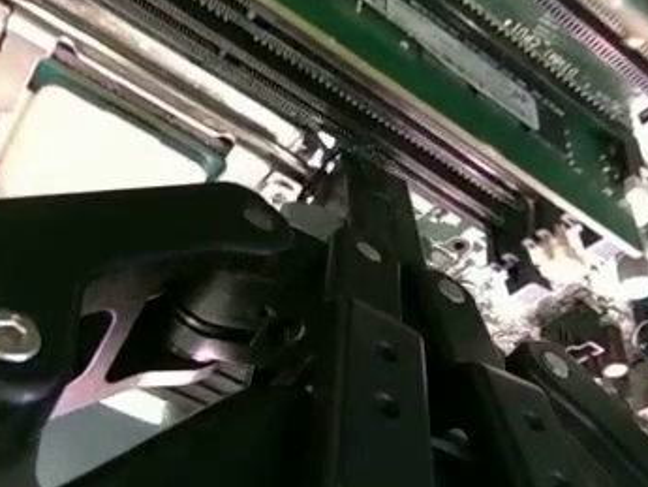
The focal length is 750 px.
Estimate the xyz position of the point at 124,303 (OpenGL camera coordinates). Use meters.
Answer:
(-0.027, -0.008, -0.099)

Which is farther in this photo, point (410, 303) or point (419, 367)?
point (410, 303)

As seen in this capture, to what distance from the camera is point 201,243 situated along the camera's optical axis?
10.4 cm

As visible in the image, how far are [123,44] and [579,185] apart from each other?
0.09m

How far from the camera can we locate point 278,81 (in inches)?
5.70

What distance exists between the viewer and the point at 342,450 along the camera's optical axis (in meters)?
0.07

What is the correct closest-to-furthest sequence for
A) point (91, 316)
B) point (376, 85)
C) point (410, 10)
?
point (91, 316) → point (410, 10) → point (376, 85)

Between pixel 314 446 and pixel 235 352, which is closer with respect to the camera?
pixel 314 446

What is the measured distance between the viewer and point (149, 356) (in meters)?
0.11

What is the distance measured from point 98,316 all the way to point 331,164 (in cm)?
7.4

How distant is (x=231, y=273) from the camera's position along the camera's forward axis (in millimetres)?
110

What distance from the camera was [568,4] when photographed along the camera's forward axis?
12.0 cm

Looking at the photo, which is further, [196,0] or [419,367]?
[196,0]

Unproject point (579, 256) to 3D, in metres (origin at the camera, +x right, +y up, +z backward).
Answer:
(0.052, -0.003, -0.154)

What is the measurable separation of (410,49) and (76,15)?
6.7cm

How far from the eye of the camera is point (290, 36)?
137mm

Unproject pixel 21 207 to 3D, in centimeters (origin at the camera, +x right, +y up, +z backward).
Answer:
(-3.8, 0.4, -9.1)

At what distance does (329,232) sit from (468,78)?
0.03m

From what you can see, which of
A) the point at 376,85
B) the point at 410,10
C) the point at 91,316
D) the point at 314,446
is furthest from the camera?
the point at 376,85

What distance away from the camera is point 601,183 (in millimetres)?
133

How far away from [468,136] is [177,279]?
0.159ft

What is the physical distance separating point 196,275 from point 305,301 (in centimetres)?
1.7

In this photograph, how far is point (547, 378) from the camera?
116mm
